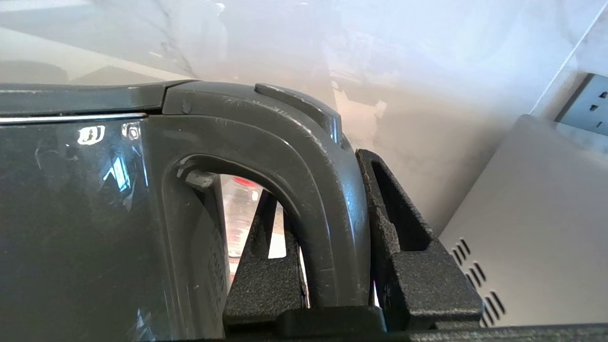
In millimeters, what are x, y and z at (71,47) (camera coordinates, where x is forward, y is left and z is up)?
(362, 282, 152)

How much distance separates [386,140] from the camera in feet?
1.331

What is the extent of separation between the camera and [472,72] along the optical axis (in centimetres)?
35.6

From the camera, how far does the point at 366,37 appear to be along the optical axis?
0.342 meters

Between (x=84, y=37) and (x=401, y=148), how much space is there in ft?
1.364

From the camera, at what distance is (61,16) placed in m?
0.345

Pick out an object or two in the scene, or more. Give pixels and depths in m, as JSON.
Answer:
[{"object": "grey vented appliance", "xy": [536, 227], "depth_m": 0.303}]

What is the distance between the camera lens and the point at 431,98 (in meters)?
0.374

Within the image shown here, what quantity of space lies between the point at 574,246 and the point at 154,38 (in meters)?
0.474

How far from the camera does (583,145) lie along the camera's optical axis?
298 mm

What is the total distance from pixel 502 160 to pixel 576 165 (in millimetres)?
105

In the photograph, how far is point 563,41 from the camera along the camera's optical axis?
0.334 m

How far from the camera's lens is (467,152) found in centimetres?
41.0

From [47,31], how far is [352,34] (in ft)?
1.174

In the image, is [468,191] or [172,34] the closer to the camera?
[172,34]

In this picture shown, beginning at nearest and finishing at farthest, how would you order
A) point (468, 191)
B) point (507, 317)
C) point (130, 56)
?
point (507, 317)
point (130, 56)
point (468, 191)

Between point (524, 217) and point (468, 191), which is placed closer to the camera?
point (524, 217)

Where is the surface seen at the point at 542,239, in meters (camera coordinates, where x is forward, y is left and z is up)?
(0.292, -0.229, -0.064)
